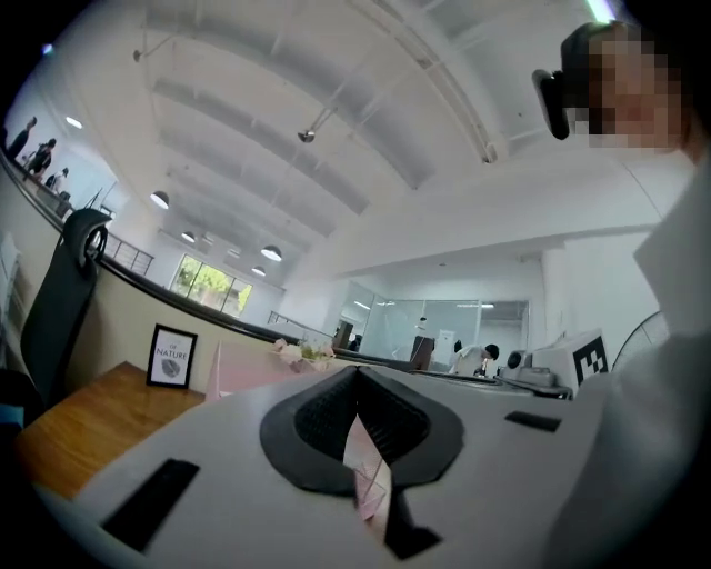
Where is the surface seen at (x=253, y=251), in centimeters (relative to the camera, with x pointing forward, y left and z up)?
(535.4, 363.5, 114.5)

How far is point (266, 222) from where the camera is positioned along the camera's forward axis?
14.296 ft

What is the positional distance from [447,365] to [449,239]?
245.9 centimetres

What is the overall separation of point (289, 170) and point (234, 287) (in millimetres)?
4356

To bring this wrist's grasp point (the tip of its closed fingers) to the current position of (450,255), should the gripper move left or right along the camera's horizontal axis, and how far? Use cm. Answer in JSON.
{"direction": "right", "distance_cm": 102.1}

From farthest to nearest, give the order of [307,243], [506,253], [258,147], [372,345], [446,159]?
[307,243], [372,345], [258,147], [446,159], [506,253]

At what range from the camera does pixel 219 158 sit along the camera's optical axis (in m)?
2.595

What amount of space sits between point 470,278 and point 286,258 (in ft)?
18.831

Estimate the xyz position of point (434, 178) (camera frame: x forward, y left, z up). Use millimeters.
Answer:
(2146, -1181, 1592)

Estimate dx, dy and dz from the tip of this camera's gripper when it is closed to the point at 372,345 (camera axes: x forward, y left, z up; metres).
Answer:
(3.985, -0.405, -1.501)

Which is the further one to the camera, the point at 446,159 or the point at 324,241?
the point at 324,241

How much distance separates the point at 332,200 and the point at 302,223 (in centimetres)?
115.7

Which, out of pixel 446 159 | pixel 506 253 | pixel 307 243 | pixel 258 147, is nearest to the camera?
pixel 506 253

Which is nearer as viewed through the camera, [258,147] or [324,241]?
[258,147]

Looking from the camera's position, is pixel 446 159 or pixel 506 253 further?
pixel 446 159

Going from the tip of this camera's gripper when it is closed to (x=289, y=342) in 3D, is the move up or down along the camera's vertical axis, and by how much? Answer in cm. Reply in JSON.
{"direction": "down", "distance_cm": 19.6}

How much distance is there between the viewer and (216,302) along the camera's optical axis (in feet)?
15.417

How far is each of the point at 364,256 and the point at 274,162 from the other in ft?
8.619

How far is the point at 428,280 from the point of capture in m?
3.762

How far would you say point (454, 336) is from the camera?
2.938m

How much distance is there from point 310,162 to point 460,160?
2504 millimetres

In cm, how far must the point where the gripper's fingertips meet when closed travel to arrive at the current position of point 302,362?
45.8

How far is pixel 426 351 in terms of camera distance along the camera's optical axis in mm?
1459

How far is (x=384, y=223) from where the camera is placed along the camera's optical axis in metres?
2.717

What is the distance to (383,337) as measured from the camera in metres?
4.231

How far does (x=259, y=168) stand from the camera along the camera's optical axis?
2.878 metres

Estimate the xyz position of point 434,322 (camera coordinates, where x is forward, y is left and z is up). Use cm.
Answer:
(338.2, -169.6, -84.3)
